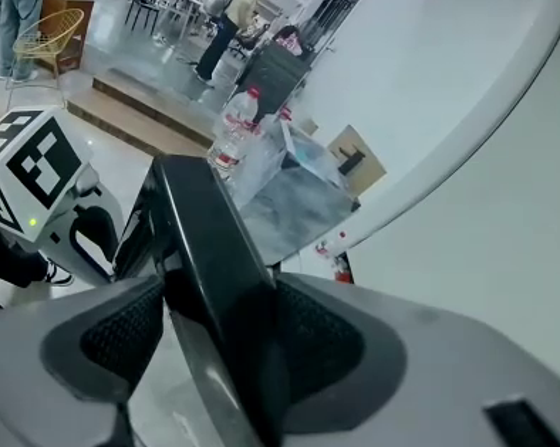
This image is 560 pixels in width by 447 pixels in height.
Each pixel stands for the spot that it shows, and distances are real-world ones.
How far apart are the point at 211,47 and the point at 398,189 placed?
2.481 m

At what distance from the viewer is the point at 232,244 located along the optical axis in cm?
10.3

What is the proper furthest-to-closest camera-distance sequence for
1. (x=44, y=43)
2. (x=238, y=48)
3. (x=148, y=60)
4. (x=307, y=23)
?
(x=307, y=23) > (x=238, y=48) > (x=148, y=60) > (x=44, y=43)

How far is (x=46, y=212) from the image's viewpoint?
0.099 m

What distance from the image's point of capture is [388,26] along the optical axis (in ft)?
4.670

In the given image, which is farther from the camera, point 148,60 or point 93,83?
point 148,60

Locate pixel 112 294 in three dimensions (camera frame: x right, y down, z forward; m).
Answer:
(-0.059, 0.030, 0.065)

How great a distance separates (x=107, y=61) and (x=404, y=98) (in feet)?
8.705

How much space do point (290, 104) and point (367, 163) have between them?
127.7 centimetres

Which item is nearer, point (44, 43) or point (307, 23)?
point (44, 43)

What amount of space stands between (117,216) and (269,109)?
2227mm

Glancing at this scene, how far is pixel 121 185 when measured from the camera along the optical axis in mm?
1111

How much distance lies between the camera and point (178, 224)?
93 mm

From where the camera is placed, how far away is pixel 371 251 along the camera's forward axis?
133.7 centimetres

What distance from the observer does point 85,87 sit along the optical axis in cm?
110.4

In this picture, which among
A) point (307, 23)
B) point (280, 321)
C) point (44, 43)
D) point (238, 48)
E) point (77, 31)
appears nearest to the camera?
point (280, 321)

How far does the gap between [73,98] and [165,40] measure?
2.299m

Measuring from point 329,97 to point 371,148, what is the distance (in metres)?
0.989

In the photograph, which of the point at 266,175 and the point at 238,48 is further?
the point at 238,48

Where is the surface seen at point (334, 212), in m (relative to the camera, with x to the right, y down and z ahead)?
(0.300, -0.057, 1.219)

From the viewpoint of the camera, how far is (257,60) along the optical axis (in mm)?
1717

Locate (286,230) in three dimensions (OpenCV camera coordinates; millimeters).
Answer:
(39, 42, 1313)

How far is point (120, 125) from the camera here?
118.9 cm
